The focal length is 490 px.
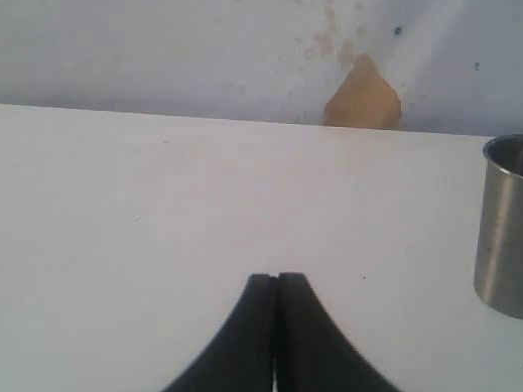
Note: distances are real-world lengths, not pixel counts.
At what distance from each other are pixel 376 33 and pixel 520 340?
43.9 centimetres

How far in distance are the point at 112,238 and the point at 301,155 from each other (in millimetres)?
264

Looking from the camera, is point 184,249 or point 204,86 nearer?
point 184,249

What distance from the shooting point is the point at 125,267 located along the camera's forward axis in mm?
410

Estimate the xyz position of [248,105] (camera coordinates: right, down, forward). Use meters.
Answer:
(-0.019, -0.134, 0.727)

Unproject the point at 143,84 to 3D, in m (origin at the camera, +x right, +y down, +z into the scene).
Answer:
(-0.174, -0.165, 0.729)

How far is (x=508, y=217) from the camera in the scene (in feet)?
1.102

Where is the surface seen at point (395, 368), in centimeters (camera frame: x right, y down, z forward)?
(8.6, 11.0, 32.4)

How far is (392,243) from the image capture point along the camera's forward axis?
45.0 cm

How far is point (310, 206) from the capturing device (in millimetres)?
505

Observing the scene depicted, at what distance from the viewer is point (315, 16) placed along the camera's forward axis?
2.131 feet

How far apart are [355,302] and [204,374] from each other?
0.317m

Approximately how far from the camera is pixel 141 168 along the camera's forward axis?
571 mm

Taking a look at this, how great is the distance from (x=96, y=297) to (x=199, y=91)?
41.8 cm

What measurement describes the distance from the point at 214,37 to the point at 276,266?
0.393 metres

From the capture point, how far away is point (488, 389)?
1.021 feet

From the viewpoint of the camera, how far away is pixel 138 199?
0.510m

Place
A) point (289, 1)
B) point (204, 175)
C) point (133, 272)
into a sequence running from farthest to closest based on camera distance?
point (289, 1) > point (204, 175) > point (133, 272)

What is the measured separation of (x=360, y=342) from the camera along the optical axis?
343mm

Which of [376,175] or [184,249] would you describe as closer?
[184,249]

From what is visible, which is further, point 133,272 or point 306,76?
point 306,76

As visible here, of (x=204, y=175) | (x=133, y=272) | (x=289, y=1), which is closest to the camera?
(x=133, y=272)

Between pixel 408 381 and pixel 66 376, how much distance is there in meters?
0.210
